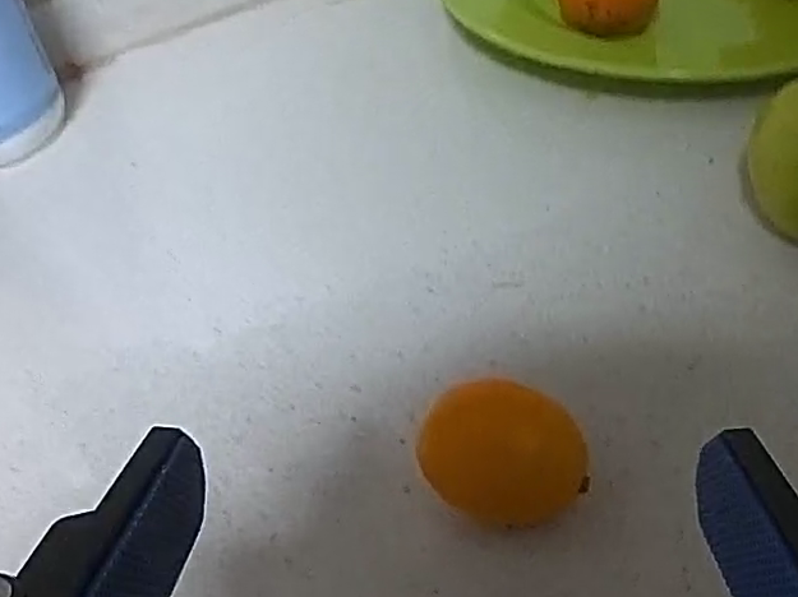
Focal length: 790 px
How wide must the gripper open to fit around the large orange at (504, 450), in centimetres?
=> Just about 3.9 centimetres.
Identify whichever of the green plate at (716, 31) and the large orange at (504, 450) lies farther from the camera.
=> My answer is the green plate.
